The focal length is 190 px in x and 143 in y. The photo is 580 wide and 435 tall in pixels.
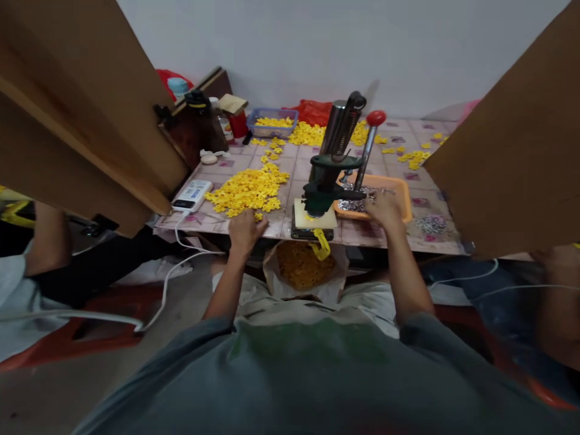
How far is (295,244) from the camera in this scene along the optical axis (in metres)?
1.006

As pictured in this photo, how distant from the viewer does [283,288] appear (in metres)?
0.717

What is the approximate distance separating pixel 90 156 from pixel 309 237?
1.653ft

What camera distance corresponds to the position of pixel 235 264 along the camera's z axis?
447mm

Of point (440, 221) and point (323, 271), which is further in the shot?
point (323, 271)

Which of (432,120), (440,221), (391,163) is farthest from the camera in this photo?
(432,120)

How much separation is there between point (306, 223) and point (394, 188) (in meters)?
0.353

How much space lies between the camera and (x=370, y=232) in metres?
0.546

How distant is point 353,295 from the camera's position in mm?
630

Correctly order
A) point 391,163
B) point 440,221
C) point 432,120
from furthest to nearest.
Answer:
point 432,120 > point 391,163 > point 440,221

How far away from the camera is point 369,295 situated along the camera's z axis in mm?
624

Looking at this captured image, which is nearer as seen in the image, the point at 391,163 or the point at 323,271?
the point at 391,163

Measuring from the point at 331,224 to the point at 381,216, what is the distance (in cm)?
12.1

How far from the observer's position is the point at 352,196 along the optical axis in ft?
1.332

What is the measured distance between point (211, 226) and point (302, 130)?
65.7 centimetres

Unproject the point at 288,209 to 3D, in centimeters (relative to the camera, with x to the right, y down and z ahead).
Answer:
(-0.6, -3.4, 58.3)

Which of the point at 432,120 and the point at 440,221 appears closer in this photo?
the point at 440,221

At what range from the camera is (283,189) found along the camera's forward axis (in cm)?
62.9

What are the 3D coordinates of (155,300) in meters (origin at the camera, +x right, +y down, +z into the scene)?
(-0.703, 0.578, 0.987)

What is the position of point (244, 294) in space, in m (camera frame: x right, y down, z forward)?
(-0.141, 0.317, 0.589)

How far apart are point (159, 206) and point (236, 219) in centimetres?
23.1

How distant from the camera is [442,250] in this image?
20.85 inches

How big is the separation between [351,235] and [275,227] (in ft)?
0.716
